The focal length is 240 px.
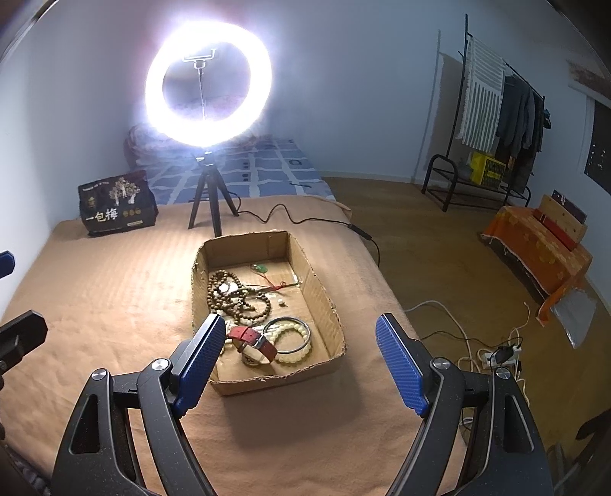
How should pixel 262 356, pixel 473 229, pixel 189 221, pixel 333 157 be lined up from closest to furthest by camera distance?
pixel 262 356
pixel 189 221
pixel 473 229
pixel 333 157

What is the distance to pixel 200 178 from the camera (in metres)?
0.464

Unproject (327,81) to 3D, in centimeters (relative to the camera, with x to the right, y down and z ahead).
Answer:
(18.9, -121.8, 133.2)

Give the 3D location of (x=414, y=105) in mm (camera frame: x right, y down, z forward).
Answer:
(931, -1222, 1481)

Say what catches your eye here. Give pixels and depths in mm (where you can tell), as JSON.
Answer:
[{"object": "black cord", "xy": [308, 219]}, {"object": "black metal rack", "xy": [451, 181]}, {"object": "soft tan blanket", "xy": [114, 275], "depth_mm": 383}, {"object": "big round ring light", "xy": [208, 82]}, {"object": "small black tripod", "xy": [212, 192], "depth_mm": 464}, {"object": "orange cloth", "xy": [534, 244]}]

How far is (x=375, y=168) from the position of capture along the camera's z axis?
1827mm

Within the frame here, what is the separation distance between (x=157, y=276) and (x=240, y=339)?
260 mm

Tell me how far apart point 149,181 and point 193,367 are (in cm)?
102.1

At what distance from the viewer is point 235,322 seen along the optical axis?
1.077ft

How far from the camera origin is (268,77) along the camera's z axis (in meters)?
0.327

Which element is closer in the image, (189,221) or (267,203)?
(189,221)

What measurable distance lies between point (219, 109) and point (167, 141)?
34.17 inches

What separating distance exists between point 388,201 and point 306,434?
1588 mm

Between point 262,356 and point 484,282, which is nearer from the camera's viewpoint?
point 262,356

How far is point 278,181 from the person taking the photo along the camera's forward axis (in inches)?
32.80

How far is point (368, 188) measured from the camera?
170.0cm

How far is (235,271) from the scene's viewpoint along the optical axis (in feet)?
1.369

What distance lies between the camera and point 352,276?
1.431ft
